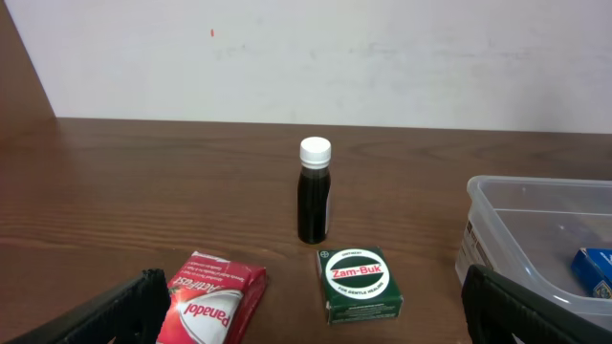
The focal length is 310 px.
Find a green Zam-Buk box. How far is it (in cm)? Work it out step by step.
Position in the image: (361, 294)
Edges: (322, 287), (393, 280)
Apparent size = sqrt((393 - 322)^2 + (287 - 280)^2) = 71 px
Actual size ≈ 6.3 cm
Distance = focal length * actual size / apparent size = 310 * 6.3 / 71 = 27.5 cm
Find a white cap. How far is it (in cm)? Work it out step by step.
Position in the image: (316, 147)
Edges: (315, 137), (315, 168)
Apparent size = 168 - 137 = 31 px
Actual size ≈ 3.1 cm
Distance = focal length * actual size / apparent size = 310 * 3.1 / 31 = 31.0 cm
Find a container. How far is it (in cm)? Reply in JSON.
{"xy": [538, 218], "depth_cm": 28.6}
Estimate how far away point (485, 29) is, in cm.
50.9
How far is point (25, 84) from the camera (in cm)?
58.9
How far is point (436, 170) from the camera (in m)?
0.480
